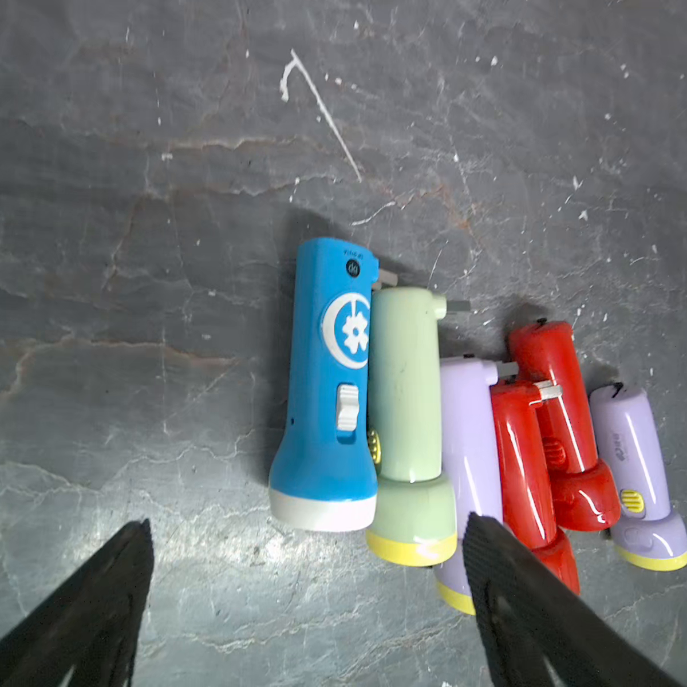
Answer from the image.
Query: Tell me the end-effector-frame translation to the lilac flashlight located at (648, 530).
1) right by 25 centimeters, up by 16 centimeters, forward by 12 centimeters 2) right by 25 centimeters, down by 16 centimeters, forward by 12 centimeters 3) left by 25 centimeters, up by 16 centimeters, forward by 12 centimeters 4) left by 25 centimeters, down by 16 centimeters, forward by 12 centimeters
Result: 2
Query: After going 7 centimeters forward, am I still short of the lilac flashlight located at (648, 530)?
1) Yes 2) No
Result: 1
